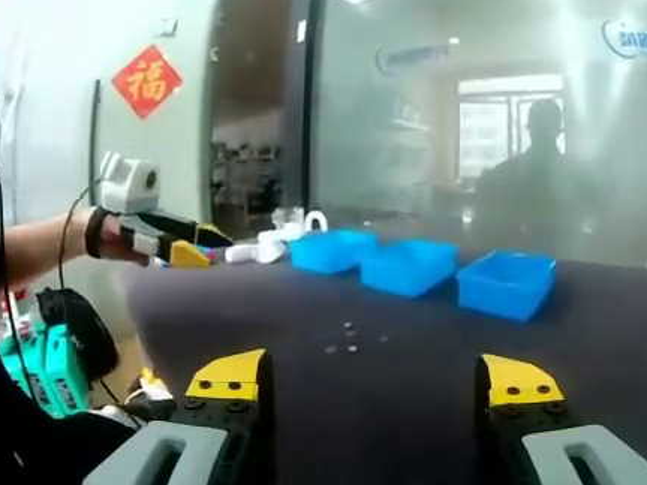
Which has more distance from the camera: the red square wall decoration at x=146, y=83 or point x=333, y=195?
1. the red square wall decoration at x=146, y=83
2. point x=333, y=195
Answer: 1.
Which has more distance from the camera: point x=574, y=273 or point x=378, y=126?
1. point x=574, y=273
2. point x=378, y=126
Answer: 2.
Which has more distance from the camera: point x=635, y=226 or point x=360, y=147?
1. point x=635, y=226
2. point x=360, y=147
Answer: 2.
Which has more distance from the camera: point x=607, y=87 or point x=217, y=29?
1. point x=217, y=29
2. point x=607, y=87
Answer: 1.
Using depth, how far is the red square wall decoration at x=146, y=83 from point x=635, y=226?
1. 218 cm
2. 106 cm
Answer: 1.
Using depth, how far is point x=574, y=273 from point x=360, y=147?
1. 260 cm
2. 37 cm
3. 136 cm
4. 71 cm
Answer: 4.
